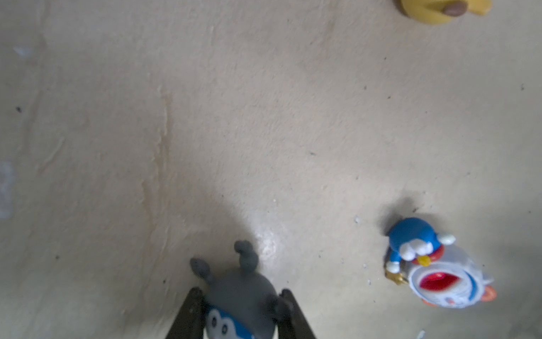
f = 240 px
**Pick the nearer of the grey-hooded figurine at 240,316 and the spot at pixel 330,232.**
The grey-hooded figurine at 240,316 is nearer the lens.

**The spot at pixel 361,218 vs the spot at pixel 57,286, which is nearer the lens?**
The spot at pixel 57,286, by the look of it.

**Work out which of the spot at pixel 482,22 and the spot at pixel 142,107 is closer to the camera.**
The spot at pixel 142,107 is closer to the camera.

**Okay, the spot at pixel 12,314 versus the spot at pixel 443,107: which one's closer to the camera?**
The spot at pixel 12,314, by the look of it.

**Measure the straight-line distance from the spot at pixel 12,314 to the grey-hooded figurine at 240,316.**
Close to 81 millimeters.

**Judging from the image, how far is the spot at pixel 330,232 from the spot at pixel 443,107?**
Approximately 86 millimeters.

